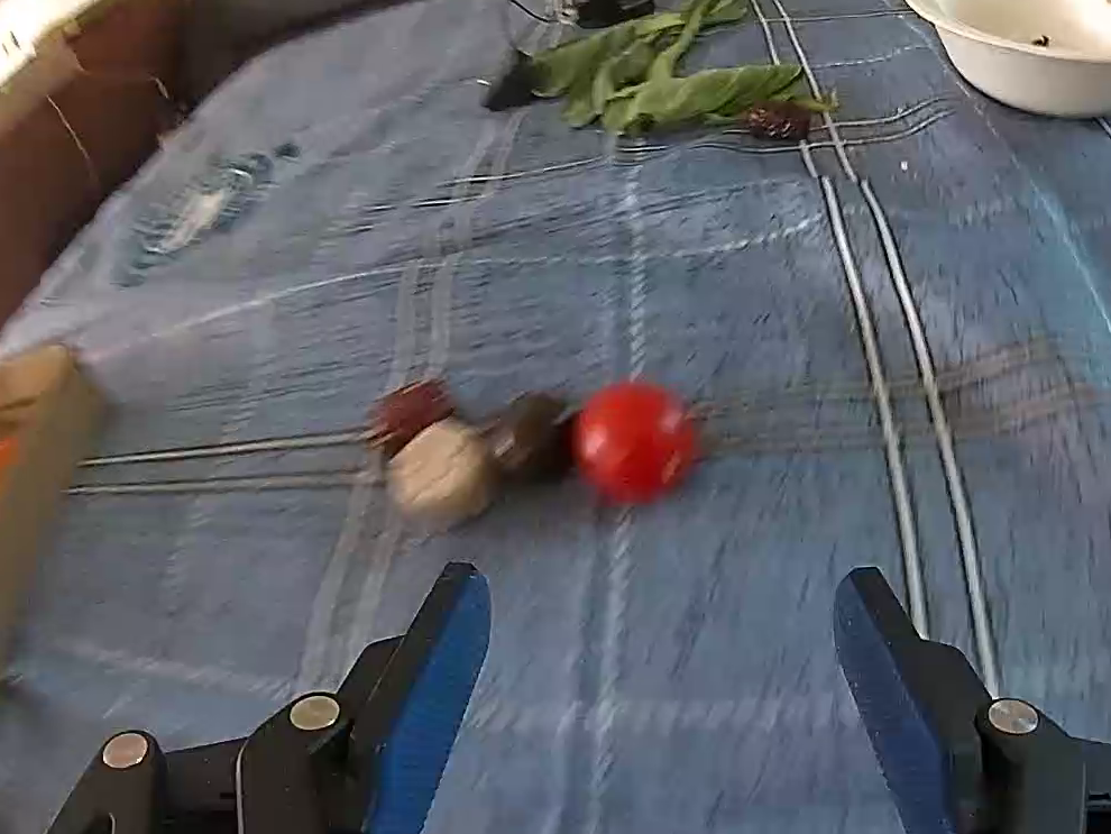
Could you figure out which of the white bowl and the red round fruit located at (x=634, y=430) is farther away? The white bowl
How much jaw opening does the red round fruit located at (x=634, y=430) require? Answer in meters. A rough figure will do. 0.03 m
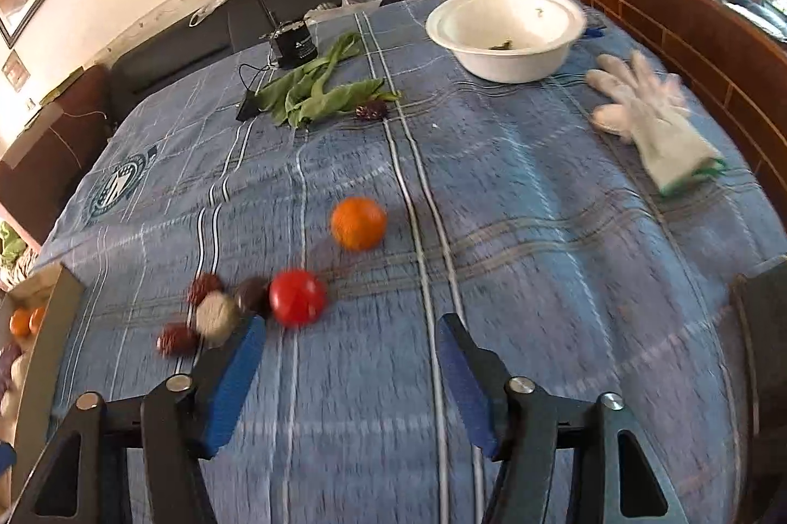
Could you figure out which of the white bowl and the orange located at (x=357, y=219) is farther away? The white bowl
How much jaw opening does the red tomato require? Answer in meters. A rough figure will do. 0.03 m
